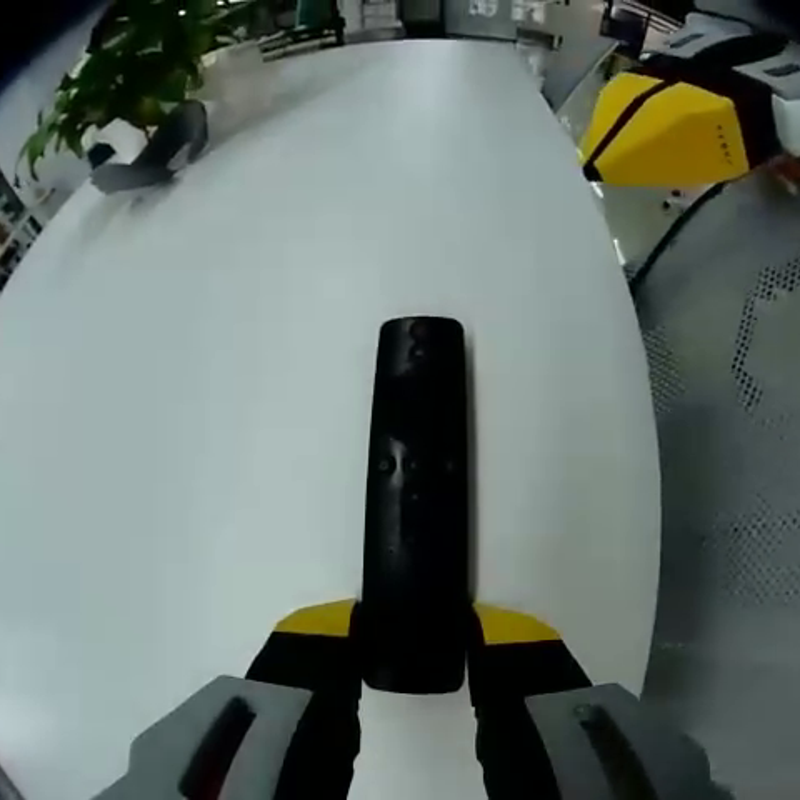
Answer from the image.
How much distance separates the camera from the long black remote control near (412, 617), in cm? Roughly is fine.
10 centimeters

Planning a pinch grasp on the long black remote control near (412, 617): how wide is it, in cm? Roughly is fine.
3 centimeters

